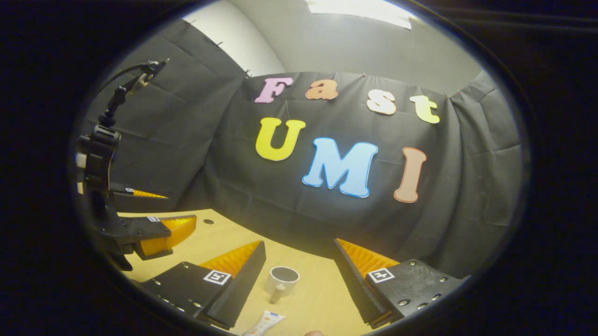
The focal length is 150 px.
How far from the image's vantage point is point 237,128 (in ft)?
3.559

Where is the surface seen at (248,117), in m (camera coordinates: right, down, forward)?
(-0.418, -0.505, 1.096)

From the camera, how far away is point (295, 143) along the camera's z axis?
923 mm

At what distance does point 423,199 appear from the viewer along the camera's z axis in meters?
0.573

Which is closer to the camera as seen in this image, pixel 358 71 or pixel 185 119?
pixel 185 119

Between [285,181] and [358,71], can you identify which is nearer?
[285,181]

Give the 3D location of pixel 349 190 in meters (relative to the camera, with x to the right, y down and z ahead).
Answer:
(0.246, 0.105, 0.710)

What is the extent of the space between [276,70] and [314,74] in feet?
4.265

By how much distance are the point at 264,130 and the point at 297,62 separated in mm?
2104

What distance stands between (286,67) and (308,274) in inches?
124.28

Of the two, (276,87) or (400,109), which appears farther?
(276,87)

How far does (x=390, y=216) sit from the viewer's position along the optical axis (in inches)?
24.04

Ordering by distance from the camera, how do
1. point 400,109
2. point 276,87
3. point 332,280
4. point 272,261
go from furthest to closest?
point 276,87, point 400,109, point 272,261, point 332,280

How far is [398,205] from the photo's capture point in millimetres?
609

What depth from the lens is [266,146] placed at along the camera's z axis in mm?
967

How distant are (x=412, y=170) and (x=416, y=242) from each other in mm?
451

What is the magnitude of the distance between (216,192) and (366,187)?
95.3 cm

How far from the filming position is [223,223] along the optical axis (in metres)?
0.660

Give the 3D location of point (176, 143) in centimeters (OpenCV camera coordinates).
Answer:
(-87.8, -23.0, 77.5)

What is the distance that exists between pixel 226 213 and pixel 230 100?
116.6 centimetres

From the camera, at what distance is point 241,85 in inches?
49.41

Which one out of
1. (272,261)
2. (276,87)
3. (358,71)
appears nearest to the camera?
(272,261)

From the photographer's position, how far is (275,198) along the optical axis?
0.827m
